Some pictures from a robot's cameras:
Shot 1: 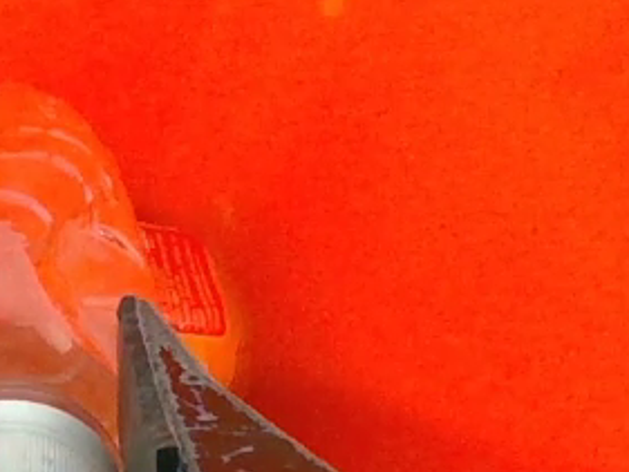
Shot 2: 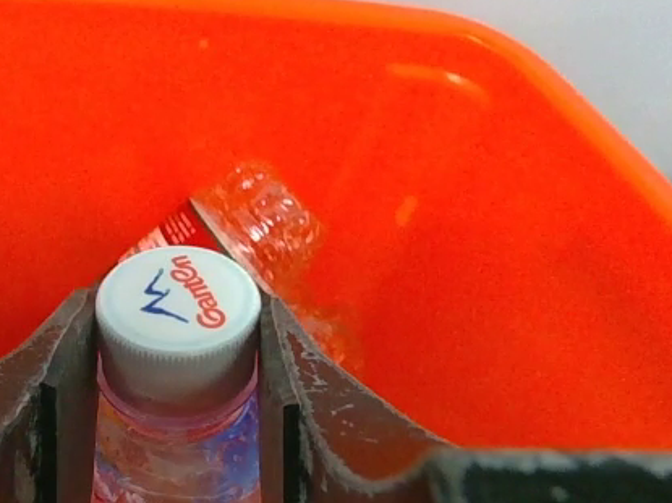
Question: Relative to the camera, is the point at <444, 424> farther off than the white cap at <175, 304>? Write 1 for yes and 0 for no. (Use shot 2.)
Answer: 1

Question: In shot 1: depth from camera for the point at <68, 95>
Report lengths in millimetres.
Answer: 326

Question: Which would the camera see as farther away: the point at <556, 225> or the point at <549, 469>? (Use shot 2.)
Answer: point at <556, 225>

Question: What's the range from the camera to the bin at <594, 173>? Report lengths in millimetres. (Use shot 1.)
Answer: 281

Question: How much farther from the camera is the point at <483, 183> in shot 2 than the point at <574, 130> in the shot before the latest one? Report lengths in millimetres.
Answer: 48

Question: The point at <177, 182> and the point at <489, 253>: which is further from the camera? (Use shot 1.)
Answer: point at <177, 182>

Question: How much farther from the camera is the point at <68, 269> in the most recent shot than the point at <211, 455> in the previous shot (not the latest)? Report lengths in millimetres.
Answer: 233

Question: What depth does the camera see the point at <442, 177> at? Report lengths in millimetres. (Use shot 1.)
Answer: 325

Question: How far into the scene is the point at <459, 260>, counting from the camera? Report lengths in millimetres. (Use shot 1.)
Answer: 326

